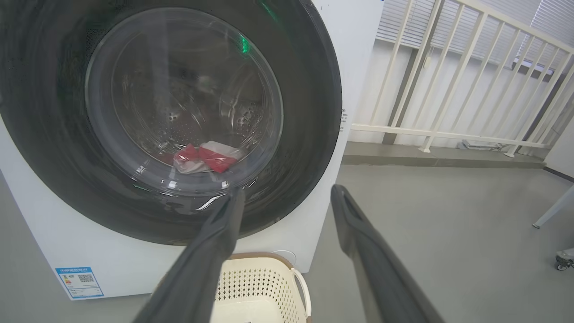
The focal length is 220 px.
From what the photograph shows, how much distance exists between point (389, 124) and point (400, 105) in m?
0.161

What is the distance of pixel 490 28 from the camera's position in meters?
1.377

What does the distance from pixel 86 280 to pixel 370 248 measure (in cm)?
65.6

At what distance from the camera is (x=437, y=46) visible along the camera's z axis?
1.411 meters

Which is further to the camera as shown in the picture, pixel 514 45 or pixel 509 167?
pixel 509 167

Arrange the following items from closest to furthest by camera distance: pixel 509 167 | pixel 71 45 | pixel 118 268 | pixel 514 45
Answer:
pixel 71 45
pixel 118 268
pixel 514 45
pixel 509 167

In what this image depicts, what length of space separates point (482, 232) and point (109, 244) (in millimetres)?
1439

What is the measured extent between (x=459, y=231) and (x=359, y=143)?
2.971ft

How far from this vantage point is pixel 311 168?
1.321 ft

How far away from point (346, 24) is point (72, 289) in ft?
2.569

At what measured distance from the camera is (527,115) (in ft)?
6.182

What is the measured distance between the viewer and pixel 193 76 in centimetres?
38.2

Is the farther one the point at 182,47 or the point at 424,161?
the point at 424,161

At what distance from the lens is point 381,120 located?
166.6 centimetres

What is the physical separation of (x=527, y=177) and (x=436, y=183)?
1.128 m

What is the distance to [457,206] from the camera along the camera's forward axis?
3.977 ft

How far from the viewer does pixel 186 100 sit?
41.4 cm

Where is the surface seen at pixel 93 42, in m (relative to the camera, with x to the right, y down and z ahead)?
(-0.261, -0.176, 0.276)

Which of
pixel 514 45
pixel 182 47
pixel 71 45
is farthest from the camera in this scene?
pixel 514 45

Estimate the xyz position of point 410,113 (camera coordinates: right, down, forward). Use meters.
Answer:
(0.959, -0.471, 1.684)

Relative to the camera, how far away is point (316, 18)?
11.27 inches

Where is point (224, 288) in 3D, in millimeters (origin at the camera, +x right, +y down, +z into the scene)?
(-162, 295, 555)
